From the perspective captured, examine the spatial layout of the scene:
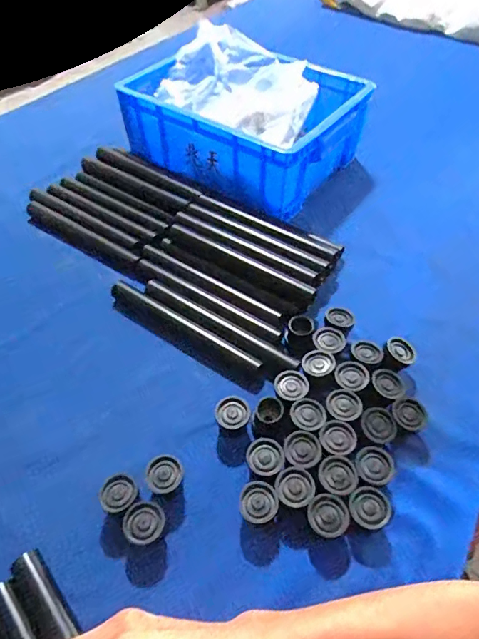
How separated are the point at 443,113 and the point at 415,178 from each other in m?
0.21

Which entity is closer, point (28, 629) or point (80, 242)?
point (28, 629)

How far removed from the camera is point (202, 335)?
518 mm

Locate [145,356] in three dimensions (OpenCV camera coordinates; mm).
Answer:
(-112, 44, 519)

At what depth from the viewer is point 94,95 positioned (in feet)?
2.77

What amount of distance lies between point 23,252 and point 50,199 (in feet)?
0.31

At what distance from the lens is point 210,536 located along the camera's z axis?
15.83 inches

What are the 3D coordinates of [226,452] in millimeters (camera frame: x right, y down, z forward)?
(-14, 137, 448)

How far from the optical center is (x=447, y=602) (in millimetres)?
314

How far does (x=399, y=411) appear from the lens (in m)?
0.44

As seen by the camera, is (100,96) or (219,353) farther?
(100,96)

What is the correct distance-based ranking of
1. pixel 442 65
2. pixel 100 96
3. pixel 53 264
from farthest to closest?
pixel 442 65, pixel 100 96, pixel 53 264

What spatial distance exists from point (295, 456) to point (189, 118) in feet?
1.61

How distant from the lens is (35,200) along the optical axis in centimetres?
66.3

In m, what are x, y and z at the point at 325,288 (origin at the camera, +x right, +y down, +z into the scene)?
(0.112, -0.041, 0.567)

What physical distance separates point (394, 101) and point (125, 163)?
977 millimetres

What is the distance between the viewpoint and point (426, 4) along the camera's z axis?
108.8cm

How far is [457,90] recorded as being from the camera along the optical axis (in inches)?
44.45

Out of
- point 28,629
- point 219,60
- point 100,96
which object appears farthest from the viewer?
point 100,96

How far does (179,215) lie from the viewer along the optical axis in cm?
61.6

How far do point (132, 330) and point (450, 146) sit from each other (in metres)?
1.12

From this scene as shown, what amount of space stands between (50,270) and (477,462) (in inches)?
22.46

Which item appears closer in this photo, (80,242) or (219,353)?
(219,353)
